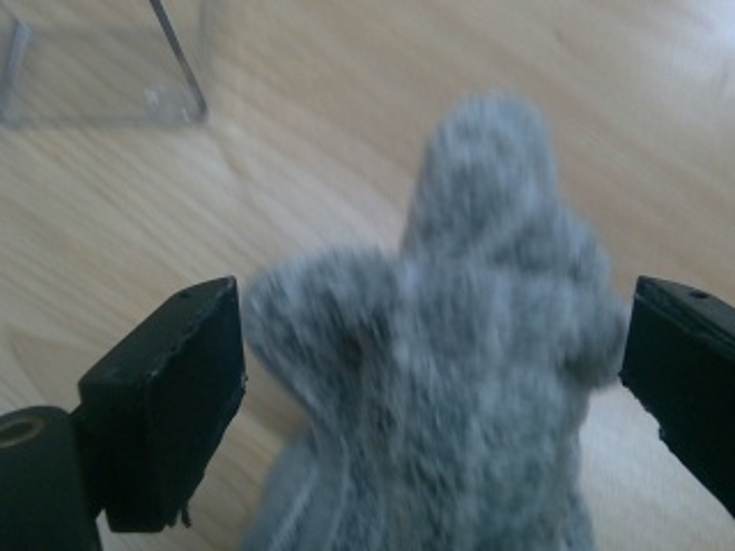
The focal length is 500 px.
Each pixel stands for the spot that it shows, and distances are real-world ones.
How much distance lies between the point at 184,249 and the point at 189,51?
0.294ft

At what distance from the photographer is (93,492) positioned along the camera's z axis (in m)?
0.063

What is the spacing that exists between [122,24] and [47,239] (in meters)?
0.100

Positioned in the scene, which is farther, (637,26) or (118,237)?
(637,26)

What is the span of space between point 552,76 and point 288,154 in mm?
118

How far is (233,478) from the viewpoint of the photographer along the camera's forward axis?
0.524 feet

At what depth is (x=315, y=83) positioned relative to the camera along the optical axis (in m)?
0.208

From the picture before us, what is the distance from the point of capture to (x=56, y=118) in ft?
0.659

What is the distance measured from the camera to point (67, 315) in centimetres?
17.6

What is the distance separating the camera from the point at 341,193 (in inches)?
7.55

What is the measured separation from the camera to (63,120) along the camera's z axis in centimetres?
20.1

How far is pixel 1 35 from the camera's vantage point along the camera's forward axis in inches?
8.40

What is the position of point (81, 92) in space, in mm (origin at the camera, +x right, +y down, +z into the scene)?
(-115, -73, 205)

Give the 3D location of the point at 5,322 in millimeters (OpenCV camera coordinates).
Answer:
(-123, 16, 175)

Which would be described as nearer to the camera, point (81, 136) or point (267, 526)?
point (267, 526)

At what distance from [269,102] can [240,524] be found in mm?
156

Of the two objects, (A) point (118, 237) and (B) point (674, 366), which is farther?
(A) point (118, 237)
